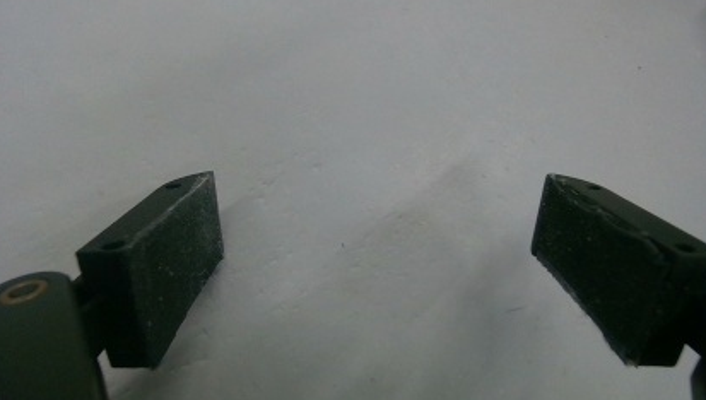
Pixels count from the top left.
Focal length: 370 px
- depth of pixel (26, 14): 11.4 cm
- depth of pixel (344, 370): 9.4 cm
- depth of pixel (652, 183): 13.6 cm
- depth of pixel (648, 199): 13.2 cm
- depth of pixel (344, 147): 11.8 cm
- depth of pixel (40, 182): 9.7 cm
